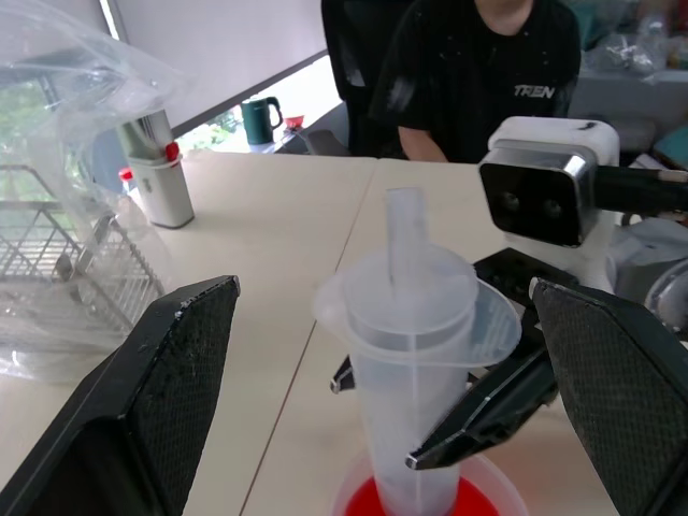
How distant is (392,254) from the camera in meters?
0.134

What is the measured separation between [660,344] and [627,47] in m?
1.613

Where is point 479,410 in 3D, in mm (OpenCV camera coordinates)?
(43, 47, 133)

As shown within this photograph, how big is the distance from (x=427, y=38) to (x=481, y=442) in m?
0.901

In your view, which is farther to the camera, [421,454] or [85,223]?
[85,223]

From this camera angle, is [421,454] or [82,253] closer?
[421,454]

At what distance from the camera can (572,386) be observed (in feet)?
0.272

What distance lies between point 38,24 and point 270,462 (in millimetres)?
348

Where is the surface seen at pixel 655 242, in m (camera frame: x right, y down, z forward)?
(0.169, -0.010, 0.227)

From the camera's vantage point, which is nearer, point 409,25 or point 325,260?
point 325,260

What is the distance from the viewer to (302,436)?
33.5 centimetres

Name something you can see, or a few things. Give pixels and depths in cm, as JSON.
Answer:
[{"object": "person", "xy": [484, 75], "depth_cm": 86.9}]

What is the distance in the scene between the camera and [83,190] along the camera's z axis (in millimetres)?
331

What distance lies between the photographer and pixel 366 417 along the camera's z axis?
0.158m

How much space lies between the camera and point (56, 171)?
317 mm

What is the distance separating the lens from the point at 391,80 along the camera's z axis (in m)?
0.910

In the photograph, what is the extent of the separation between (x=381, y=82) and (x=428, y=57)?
114 millimetres

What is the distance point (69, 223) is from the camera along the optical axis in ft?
1.039
